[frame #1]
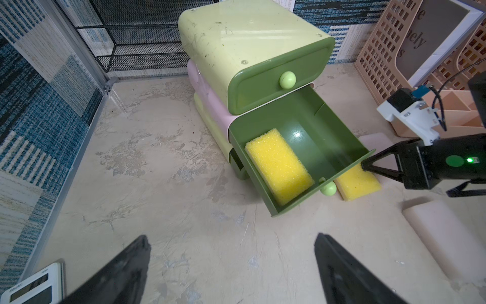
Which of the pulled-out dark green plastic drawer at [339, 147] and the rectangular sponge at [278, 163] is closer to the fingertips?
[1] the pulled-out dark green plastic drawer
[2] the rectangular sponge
[2] the rectangular sponge
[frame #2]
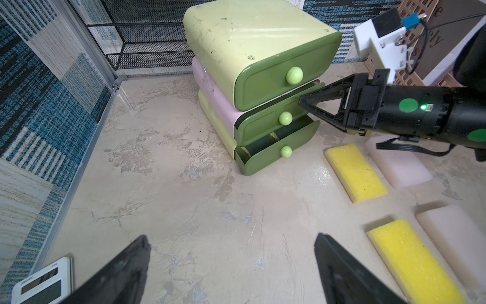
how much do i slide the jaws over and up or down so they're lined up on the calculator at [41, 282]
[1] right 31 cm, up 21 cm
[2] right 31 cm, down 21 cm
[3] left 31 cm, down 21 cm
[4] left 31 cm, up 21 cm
[3] left 31 cm, down 21 cm
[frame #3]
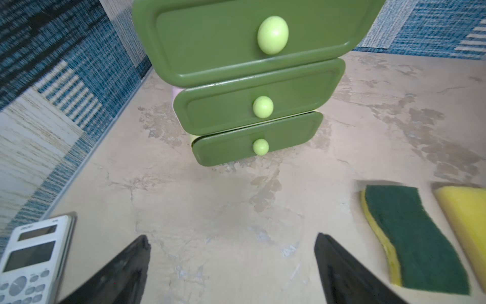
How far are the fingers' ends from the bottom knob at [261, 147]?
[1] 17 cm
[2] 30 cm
[1] 17 cm
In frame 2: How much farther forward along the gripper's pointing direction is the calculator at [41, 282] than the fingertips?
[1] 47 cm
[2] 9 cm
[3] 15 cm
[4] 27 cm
[2] 9 cm
